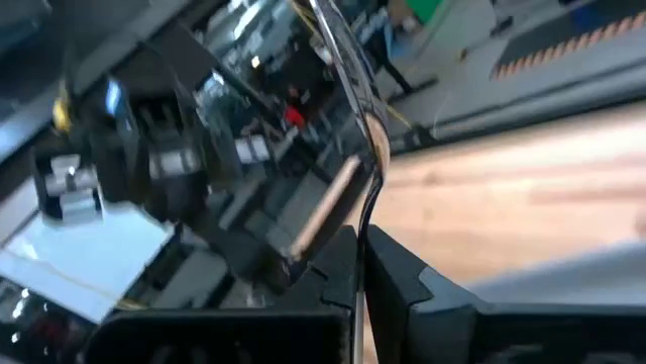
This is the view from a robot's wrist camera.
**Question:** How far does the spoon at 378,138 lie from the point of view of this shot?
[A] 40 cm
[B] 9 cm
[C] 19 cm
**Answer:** [B] 9 cm

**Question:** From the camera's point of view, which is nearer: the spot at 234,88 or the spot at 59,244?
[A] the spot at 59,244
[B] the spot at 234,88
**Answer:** [A] the spot at 59,244

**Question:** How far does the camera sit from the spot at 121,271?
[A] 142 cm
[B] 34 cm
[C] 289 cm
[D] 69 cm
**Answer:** [C] 289 cm

